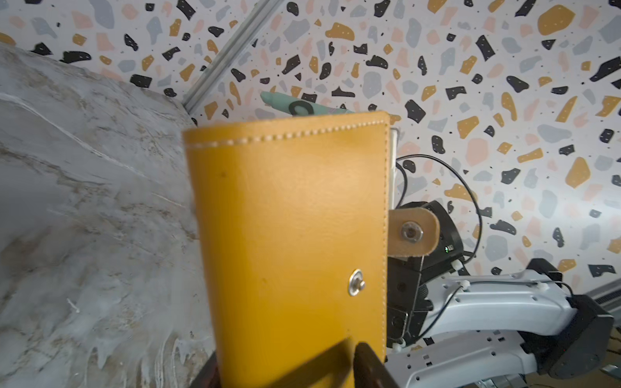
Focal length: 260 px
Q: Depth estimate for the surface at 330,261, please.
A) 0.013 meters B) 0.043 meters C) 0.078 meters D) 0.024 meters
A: C) 0.078 meters
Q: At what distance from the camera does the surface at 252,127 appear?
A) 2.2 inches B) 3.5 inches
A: A) 2.2 inches
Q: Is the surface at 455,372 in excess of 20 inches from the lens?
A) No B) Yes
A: A) No
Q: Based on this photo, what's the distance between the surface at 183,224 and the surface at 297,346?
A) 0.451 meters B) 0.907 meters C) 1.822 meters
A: A) 0.451 meters
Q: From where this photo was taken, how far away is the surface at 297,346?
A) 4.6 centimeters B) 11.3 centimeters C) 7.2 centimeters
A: C) 7.2 centimeters
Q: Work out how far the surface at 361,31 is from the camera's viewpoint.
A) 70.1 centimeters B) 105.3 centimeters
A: A) 70.1 centimeters
